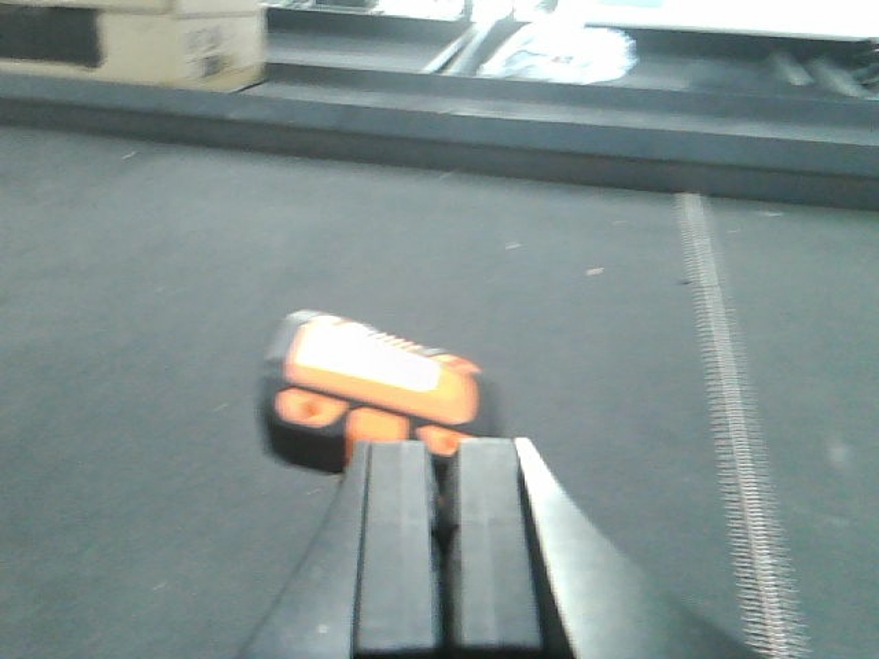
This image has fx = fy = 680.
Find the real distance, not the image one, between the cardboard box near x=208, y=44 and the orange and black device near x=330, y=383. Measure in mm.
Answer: 867 mm
